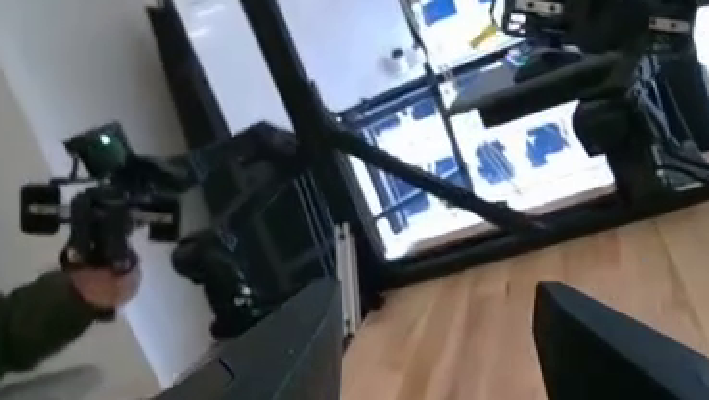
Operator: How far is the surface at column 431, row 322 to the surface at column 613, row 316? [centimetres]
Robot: 62.0 cm
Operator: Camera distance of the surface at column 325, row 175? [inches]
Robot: 33.4 in
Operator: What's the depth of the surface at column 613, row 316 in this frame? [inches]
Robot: 3.4 in
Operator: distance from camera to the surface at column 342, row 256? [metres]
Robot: 0.828 m
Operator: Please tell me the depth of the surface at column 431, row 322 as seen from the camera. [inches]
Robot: 27.3 in
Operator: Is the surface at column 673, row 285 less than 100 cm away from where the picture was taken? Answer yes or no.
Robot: yes
